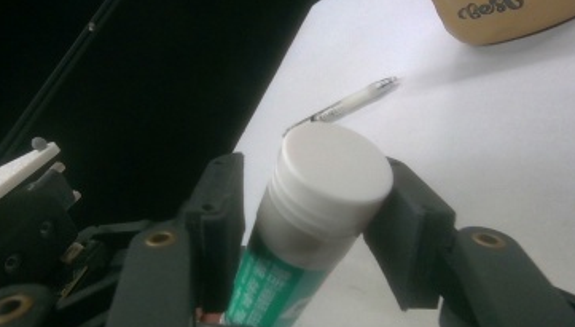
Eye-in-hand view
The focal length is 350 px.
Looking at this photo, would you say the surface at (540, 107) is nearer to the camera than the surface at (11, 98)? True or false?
true
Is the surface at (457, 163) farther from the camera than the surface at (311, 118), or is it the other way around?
the surface at (311, 118)
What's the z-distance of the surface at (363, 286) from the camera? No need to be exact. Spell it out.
twenty centimetres
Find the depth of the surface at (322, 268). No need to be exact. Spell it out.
nine centimetres
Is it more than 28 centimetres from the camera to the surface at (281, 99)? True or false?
true
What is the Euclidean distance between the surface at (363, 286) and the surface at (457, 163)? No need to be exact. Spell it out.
nine centimetres
